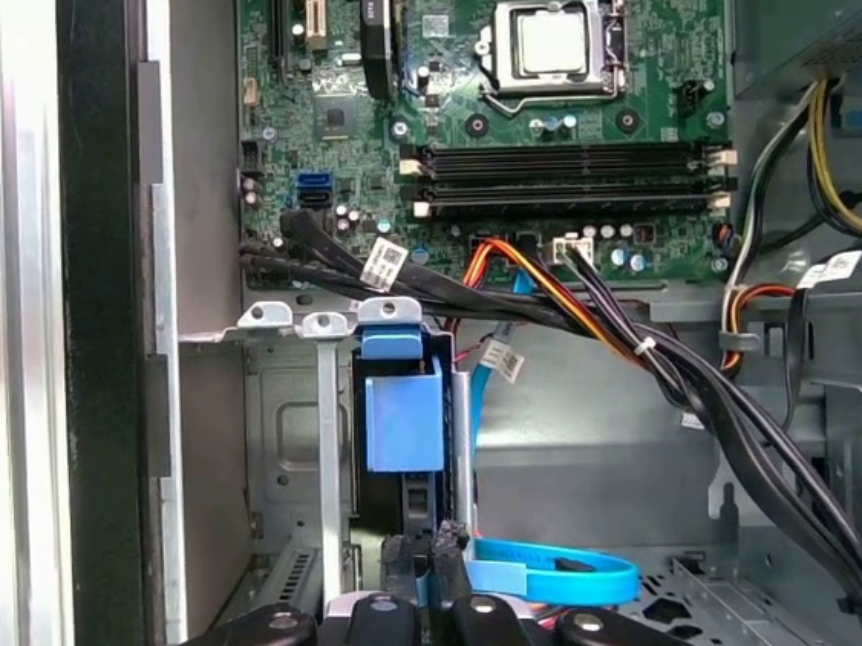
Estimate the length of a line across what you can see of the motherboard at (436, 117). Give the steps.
Physical span ≈ 24.5 cm
Opposite edges: (241, 117), (728, 117)
Span in pixels = 728 - 241 = 487 px
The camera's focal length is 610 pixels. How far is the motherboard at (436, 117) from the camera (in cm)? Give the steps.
Distance = focal length · physical span / span in pixels = 610 · 24.5 / 487 = 30.7 cm
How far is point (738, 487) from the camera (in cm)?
26.0
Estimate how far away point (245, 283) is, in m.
0.310
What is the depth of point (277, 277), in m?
0.302
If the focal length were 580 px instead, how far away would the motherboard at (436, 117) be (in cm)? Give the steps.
Distance = focal length · physical span / span in pixels = 580 · 24.5 / 487 = 29.2 cm
